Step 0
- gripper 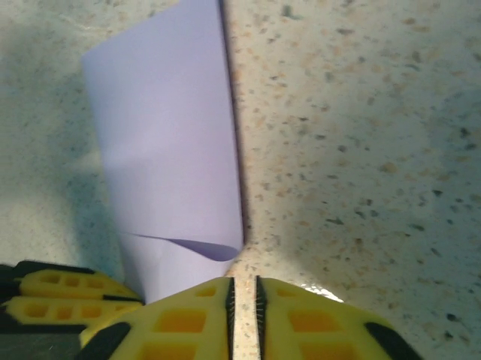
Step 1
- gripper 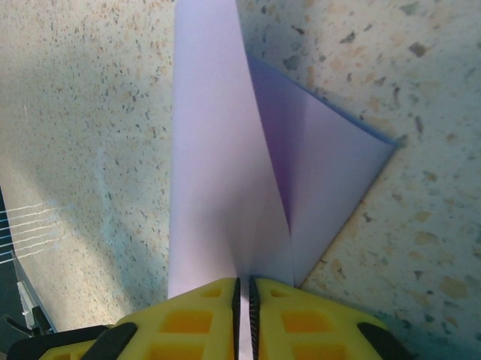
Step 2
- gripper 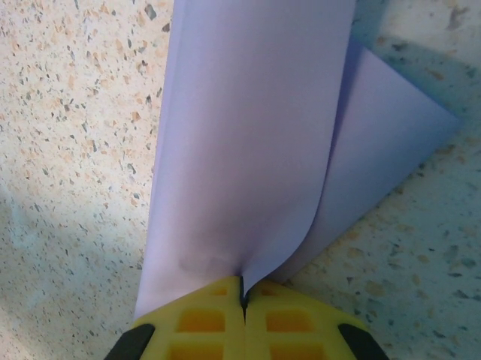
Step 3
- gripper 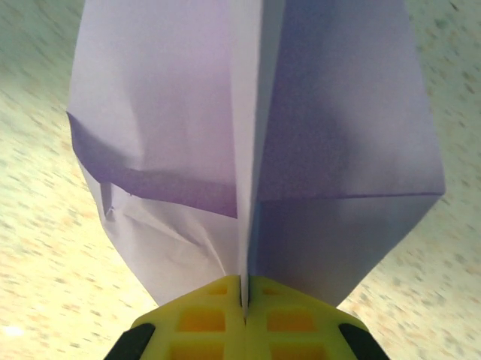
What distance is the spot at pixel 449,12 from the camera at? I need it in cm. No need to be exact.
12

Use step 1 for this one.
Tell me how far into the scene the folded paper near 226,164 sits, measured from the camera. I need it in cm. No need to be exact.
9

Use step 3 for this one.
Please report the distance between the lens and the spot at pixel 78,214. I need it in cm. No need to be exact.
16

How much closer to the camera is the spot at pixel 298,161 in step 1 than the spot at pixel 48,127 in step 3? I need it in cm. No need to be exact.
9

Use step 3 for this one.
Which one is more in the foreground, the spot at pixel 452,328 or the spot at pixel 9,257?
spot at pixel 452,328

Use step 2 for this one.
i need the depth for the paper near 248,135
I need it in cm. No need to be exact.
8

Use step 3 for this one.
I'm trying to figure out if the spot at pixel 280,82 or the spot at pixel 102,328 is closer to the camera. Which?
spot at pixel 280,82

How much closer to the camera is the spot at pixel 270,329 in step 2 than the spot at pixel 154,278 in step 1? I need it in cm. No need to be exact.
8

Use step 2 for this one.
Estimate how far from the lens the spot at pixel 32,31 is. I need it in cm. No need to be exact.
12

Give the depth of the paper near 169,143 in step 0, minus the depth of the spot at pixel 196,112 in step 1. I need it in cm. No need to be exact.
5

